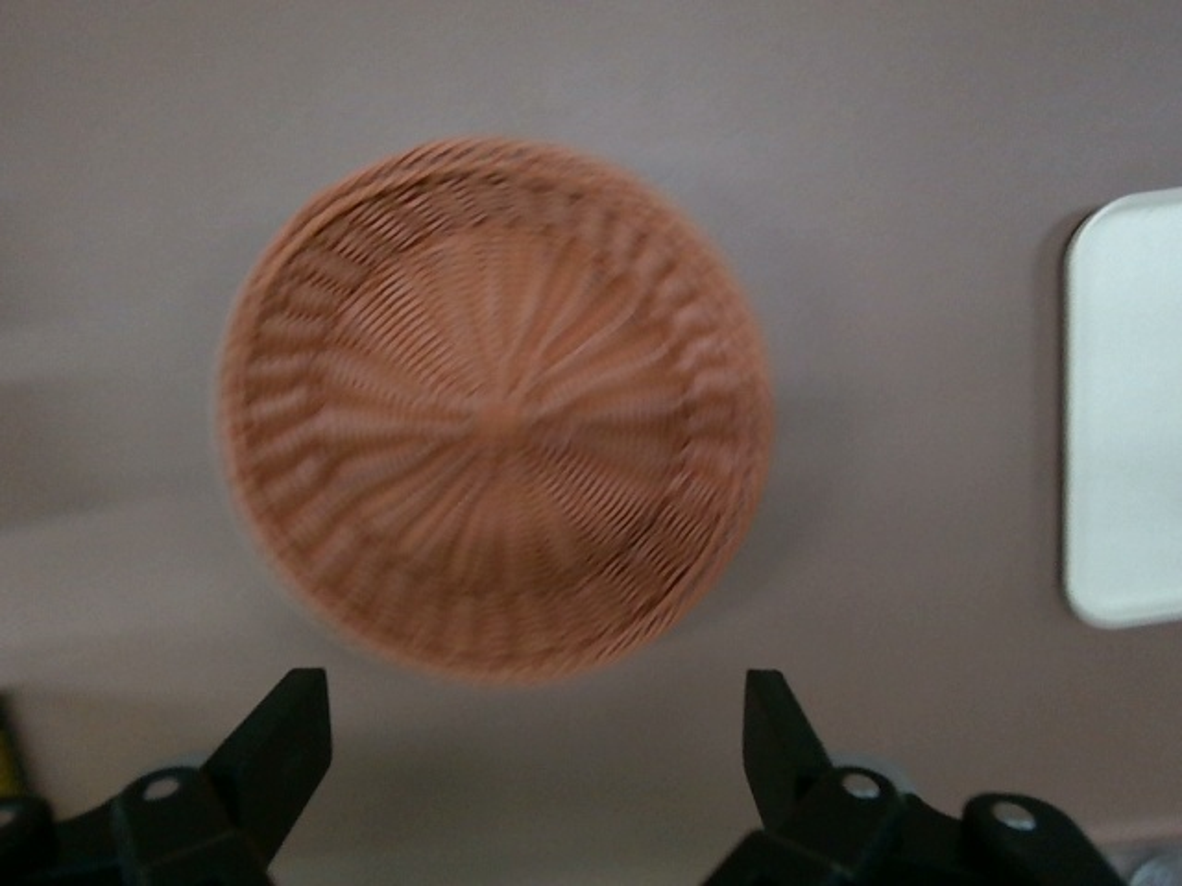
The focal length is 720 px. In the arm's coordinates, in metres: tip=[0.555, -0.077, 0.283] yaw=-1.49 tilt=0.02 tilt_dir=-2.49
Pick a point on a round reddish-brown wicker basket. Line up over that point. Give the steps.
Round reddish-brown wicker basket: pixel (494, 397)
Spot straight below the gripper: (567, 458)
Gap right in the image ≈ -0.043 m
Gap up in the image ≈ 0.037 m
Image right, in the arm's axes = (cos(yaw), sin(yaw)) = (cos(-1.49), sin(-1.49)) = (0.081, -0.997)
Image up, in the arm's axes = (-sin(yaw), cos(yaw)) = (0.997, 0.081)
Move = gap right × image right + gap up × image up = -0.043 × (0.081, -0.997) + 0.037 × (0.997, 0.081) = (0.033, 0.046) m
New position = tip + move = (0.555, -0.077) + (0.033, 0.046) = (0.588, -0.031) m
Length of the move = √(0.033² + 0.046²) = 0.057 m
Lined up before the move (within 0.02 m)? 0.057 ≥ 0.02, so no
